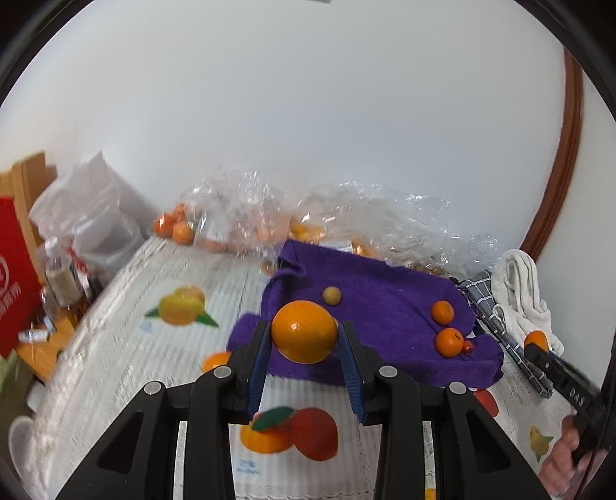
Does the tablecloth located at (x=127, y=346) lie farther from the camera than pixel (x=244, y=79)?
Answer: Nope
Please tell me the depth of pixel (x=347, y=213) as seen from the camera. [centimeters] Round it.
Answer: About 41 cm
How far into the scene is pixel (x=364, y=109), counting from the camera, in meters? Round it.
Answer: About 0.35 m
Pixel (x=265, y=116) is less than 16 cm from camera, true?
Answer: Nope
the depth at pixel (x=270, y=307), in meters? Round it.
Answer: About 0.24 m
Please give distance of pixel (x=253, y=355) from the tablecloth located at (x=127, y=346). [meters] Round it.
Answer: About 0.19 m
